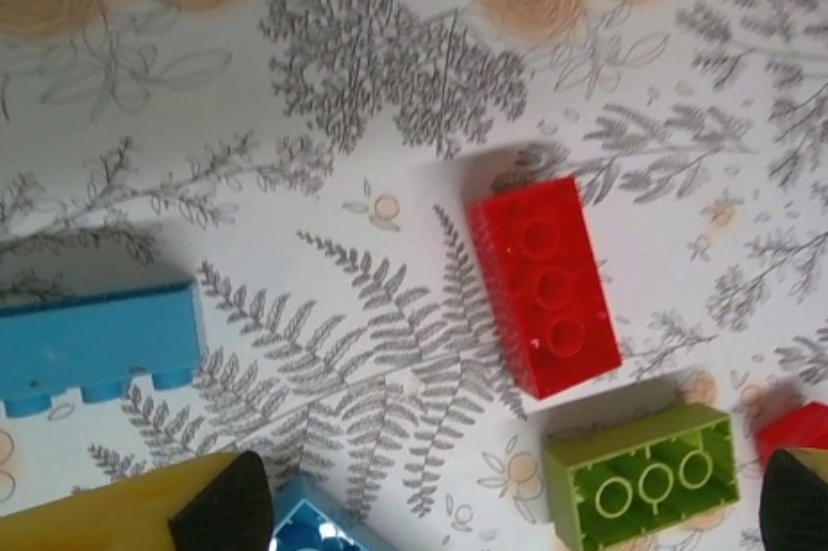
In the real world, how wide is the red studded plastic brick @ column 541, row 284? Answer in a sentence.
The physical width of the red studded plastic brick @ column 541, row 284 comes out to 3.5 cm.
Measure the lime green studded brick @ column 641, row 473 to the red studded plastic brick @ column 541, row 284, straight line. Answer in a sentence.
Taking depth into account, the lime green studded brick @ column 641, row 473 and the red studded plastic brick @ column 541, row 284 are 7.3 cm apart.
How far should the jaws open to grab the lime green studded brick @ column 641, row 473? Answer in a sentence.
The lime green studded brick @ column 641, row 473 has a width of 3.6 cm.
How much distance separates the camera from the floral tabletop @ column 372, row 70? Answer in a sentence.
In this image, the depth of the floral tabletop @ column 372, row 70 is roughly 21.7 cm.
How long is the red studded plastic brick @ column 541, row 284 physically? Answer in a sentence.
Measured end to end, the red studded plastic brick @ column 541, row 284 is approximately 6.4 cm.
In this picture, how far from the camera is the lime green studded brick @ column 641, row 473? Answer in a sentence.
Looking through the camera, the lime green studded brick @ column 641, row 473 is about 22.8 cm away.
